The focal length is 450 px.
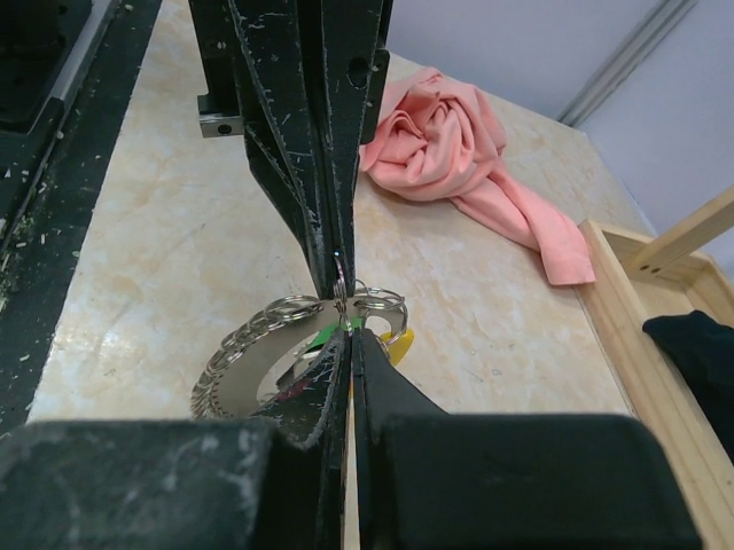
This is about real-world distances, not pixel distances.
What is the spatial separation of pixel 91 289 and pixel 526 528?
0.965 ft

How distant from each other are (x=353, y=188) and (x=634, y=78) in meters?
0.801

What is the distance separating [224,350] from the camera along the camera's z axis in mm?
185

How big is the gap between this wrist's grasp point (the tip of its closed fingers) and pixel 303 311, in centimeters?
3.4

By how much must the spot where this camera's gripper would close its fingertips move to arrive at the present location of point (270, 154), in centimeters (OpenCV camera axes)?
(-3.4, -6.9, 2.8)

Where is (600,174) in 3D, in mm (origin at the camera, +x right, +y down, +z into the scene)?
(384, -171, 734)

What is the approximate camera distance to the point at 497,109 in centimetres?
70.2

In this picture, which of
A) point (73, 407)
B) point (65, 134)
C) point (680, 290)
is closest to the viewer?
point (73, 407)

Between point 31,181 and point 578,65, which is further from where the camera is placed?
point 578,65

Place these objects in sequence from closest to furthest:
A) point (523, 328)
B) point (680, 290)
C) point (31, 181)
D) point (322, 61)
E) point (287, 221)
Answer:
point (322, 61) → point (287, 221) → point (31, 181) → point (523, 328) → point (680, 290)

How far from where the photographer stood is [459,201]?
481mm

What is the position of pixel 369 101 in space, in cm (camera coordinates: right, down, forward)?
(0.1, -7.5, 19.0)

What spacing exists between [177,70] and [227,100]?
0.934 feet

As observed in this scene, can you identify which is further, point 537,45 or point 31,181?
point 537,45

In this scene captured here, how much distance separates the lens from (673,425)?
1.238 feet

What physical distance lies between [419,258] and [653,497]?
1.258ft

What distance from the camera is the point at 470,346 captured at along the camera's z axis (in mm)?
375

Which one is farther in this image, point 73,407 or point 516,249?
point 516,249

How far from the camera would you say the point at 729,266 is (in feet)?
1.906

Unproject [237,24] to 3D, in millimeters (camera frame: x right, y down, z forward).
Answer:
(-38, -75, 131)

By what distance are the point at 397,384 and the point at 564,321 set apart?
406 mm

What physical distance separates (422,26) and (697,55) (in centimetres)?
41.1

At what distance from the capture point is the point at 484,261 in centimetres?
45.2

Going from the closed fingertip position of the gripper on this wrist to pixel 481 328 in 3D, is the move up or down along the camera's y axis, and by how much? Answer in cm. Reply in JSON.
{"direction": "down", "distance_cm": 2.3}

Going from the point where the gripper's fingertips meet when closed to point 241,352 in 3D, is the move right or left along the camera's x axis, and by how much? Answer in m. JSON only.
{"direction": "left", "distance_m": 0.047}

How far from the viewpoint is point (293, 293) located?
0.328m

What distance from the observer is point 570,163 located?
0.704 m
